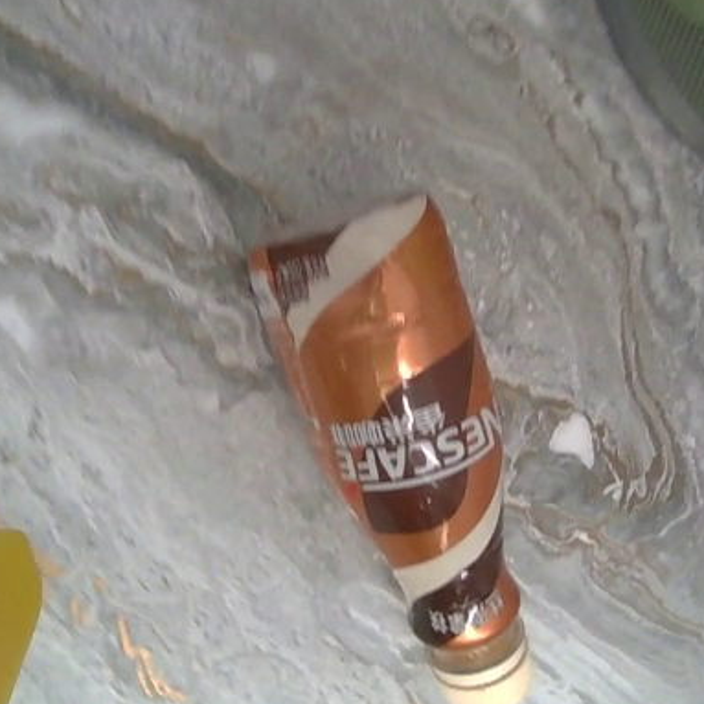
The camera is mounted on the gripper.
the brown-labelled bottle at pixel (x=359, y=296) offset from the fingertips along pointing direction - 4 inches
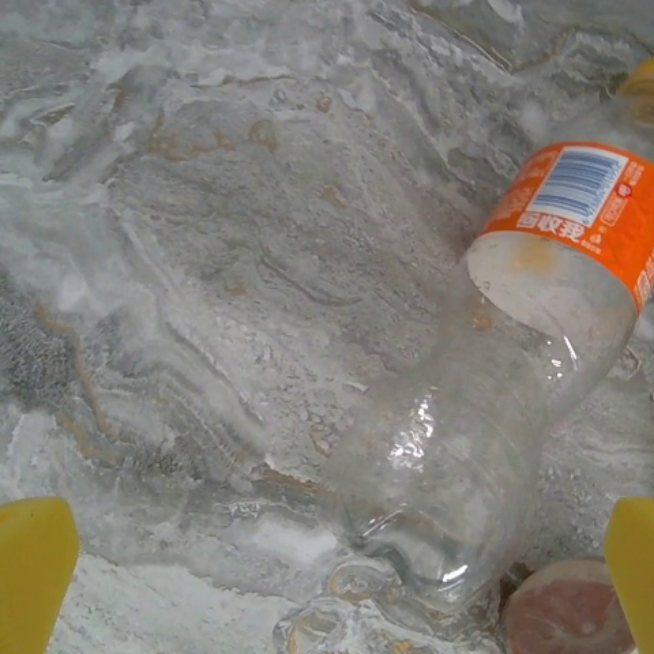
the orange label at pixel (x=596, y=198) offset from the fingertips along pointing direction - 5 inches
